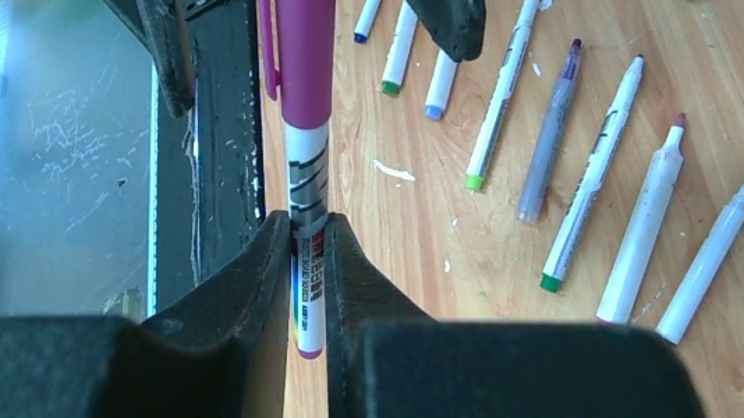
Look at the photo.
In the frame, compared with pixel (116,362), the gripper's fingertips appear higher.
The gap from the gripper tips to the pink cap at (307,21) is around 3 inches.
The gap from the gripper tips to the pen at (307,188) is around 1 inch.
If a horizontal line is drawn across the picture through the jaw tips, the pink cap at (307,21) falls above it.
